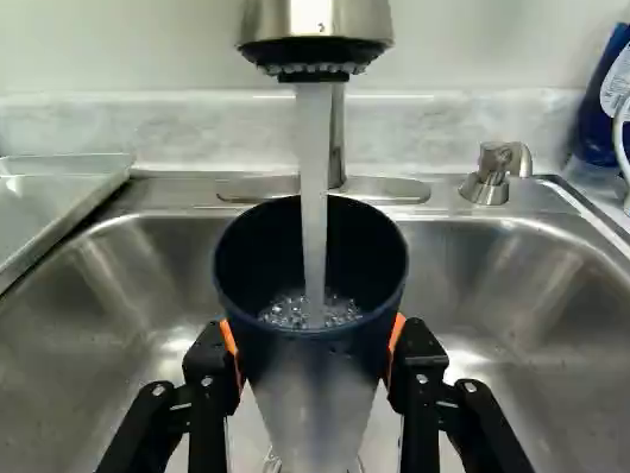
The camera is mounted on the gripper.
Would the sink at pixel column 539, row 306 be more than 0.1 meters from the camera in this shot?
A) No B) Yes
B
depth from camera for the tray at pixel column 20, row 205
A) 0.223 meters B) 0.353 meters C) 0.559 meters
B
Find how much deeper the spot at column 8, row 174 is than the spot at column 550, row 371 in this image.
A) 0.064 meters B) 0.180 meters C) 0.108 meters
C
How far away from the viewer does the spot at column 262, row 147 sit?
A) 0.186 meters B) 0.892 meters C) 1.954 meters D) 0.407 meters
D
what depth is the spot at column 132, row 127 at
A) 0.655 meters B) 0.398 meters
B
